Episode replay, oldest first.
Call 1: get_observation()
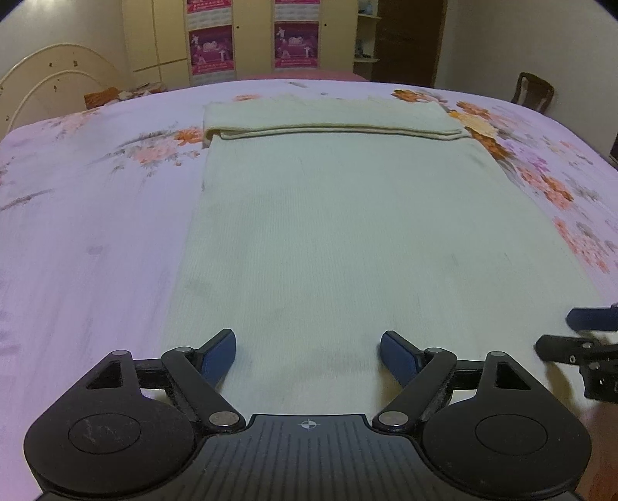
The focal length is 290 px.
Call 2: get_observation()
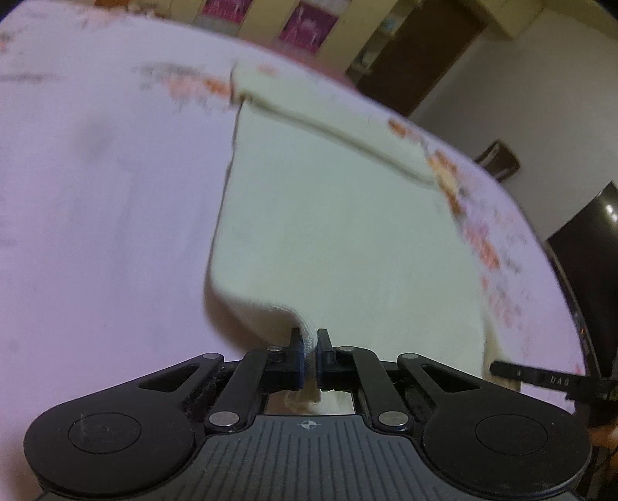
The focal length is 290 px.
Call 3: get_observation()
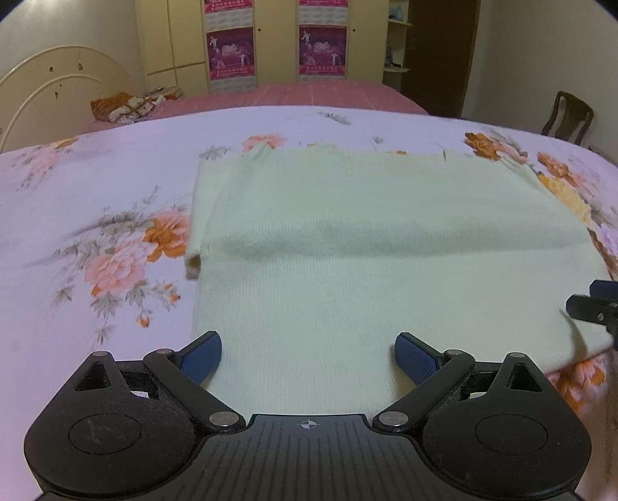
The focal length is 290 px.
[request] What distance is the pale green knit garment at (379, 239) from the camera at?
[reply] 0.20m.
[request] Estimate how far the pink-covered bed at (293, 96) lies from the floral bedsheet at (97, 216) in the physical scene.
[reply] 1.37m.
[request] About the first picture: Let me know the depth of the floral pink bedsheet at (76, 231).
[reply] 0.22m.
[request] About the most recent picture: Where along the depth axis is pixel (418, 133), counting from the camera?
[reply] 0.37m.
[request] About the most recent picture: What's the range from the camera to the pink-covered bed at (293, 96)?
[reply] 1.32m.
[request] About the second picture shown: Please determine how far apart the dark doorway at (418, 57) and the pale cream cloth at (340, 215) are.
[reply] 3.57m.
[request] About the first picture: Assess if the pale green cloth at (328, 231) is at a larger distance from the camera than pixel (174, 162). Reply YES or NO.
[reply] NO.
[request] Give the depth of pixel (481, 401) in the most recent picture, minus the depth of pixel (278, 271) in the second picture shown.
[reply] -0.14m.
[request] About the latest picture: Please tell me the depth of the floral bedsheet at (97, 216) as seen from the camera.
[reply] 0.24m.
